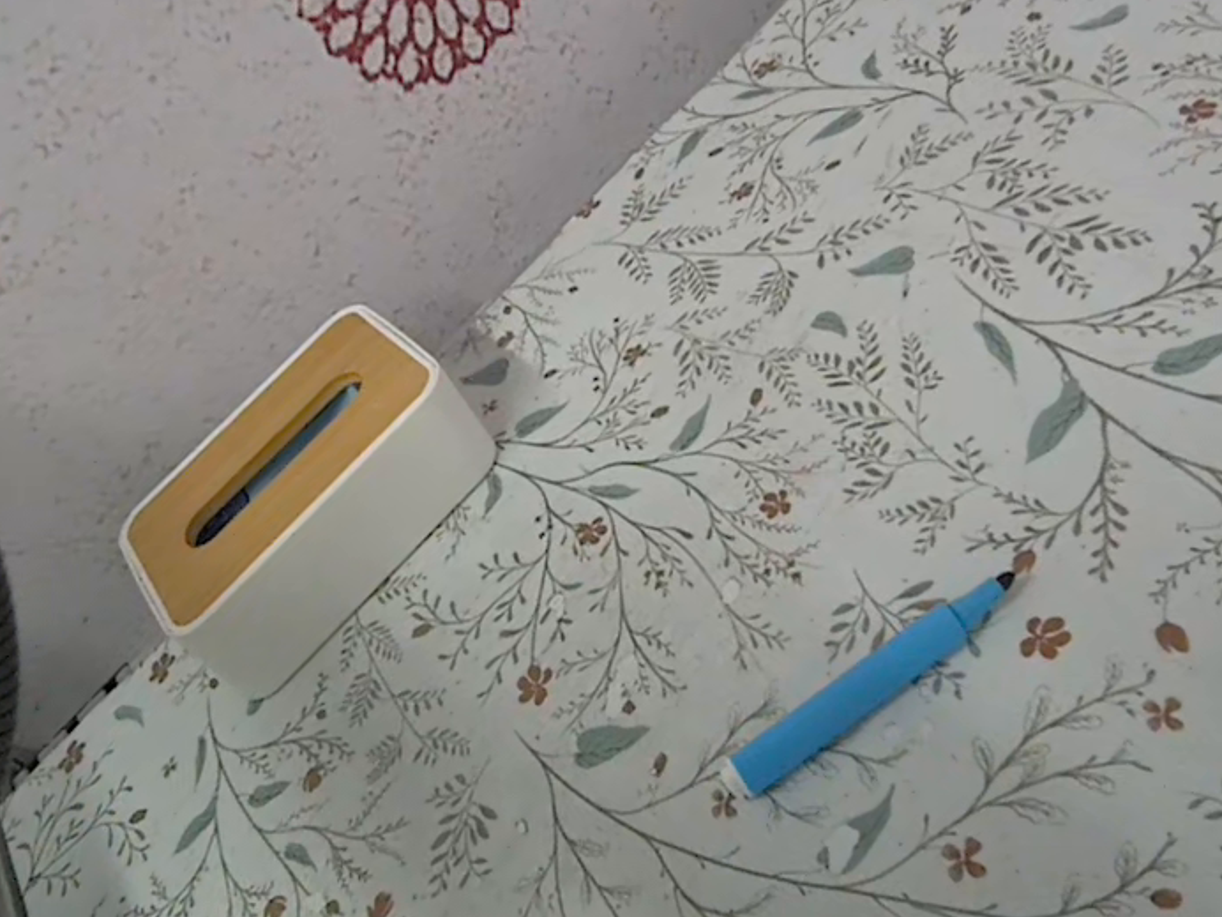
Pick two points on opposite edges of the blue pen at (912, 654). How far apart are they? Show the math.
Real span ≈ 12.0 cm
Opposite edges: (733, 786), (1012, 581)
Span in pixels = √((1012 − 733)² + (786 − 581)²) = 346 px
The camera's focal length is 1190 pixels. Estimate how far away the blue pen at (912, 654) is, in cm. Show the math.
Depth = focal length × real span / span in pixels = 1190 × 12.0 / 346 = 41.3 cm
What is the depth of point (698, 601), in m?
0.495
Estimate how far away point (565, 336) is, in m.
0.652
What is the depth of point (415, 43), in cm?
71.1
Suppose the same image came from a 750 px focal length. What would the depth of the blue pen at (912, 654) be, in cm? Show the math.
Depth = focal length × real span / span in pixels = 750 × 12.0 / 346 = 26.0 cm
